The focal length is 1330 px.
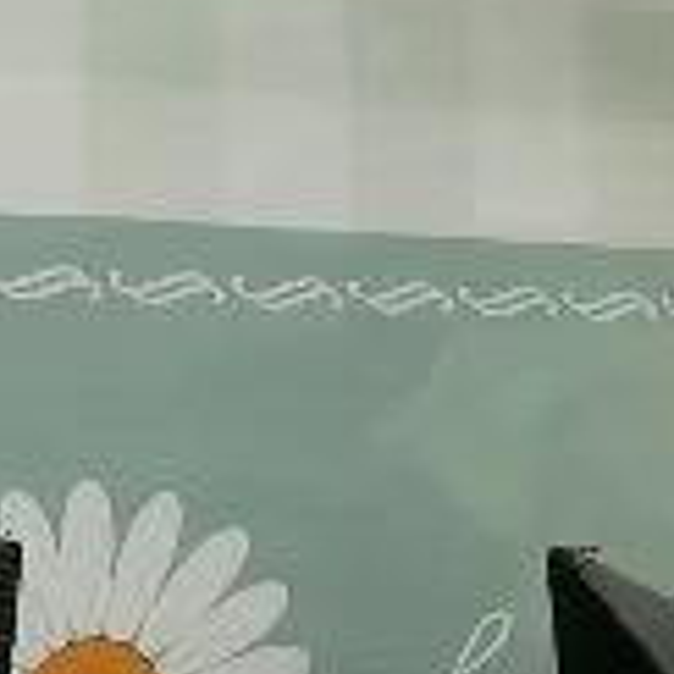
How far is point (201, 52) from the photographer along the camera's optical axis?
0.38 m

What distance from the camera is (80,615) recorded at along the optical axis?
341 mm

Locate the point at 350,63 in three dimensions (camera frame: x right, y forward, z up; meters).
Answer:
(0.004, 0.390, 0.080)

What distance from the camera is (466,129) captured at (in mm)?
400

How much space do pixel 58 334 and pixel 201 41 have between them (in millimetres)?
93

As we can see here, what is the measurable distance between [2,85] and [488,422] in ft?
0.55

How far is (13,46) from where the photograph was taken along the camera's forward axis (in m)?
0.36

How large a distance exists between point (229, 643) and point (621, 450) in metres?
0.13

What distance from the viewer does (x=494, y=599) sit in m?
0.38

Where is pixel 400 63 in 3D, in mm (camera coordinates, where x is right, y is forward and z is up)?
(19, 395, 81)

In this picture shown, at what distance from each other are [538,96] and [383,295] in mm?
82

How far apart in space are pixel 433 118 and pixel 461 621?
147 mm

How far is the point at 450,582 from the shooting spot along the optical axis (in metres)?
0.38

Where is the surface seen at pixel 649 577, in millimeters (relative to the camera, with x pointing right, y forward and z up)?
(94, 400, -73)

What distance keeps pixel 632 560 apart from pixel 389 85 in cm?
15.9

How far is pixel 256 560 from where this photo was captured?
0.36m

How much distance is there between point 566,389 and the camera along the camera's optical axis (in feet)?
1.31

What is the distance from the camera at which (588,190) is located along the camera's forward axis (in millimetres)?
411
